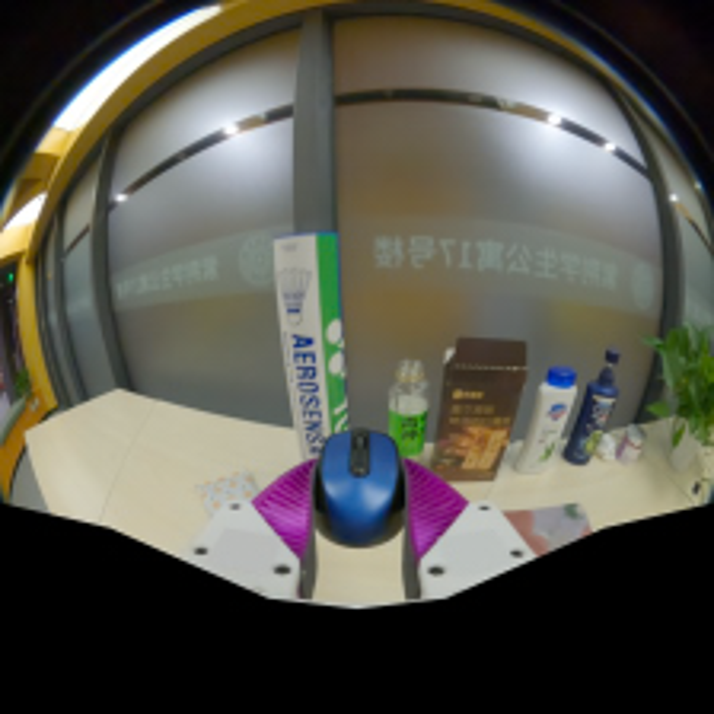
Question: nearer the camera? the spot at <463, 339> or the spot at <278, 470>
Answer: The spot at <463, 339>.

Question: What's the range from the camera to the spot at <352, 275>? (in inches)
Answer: 22.1 in.

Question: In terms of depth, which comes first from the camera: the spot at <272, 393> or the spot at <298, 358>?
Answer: The spot at <298, 358>.

